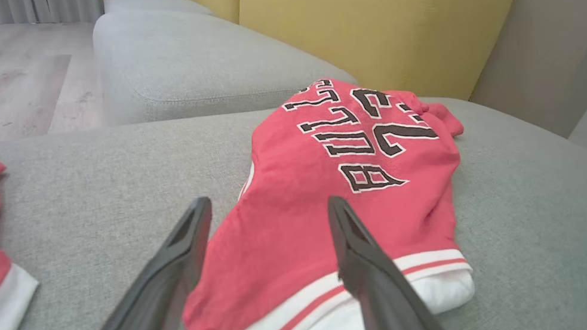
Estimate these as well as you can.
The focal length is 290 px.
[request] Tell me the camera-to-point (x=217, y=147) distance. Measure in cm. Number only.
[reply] 28.2
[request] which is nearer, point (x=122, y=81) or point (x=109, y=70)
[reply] point (x=122, y=81)
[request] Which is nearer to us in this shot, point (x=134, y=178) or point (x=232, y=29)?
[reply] point (x=134, y=178)
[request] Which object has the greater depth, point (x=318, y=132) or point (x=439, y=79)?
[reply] point (x=439, y=79)
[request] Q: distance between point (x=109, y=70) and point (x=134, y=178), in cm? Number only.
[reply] 62.1
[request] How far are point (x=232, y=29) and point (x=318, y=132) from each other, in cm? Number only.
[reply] 87.1
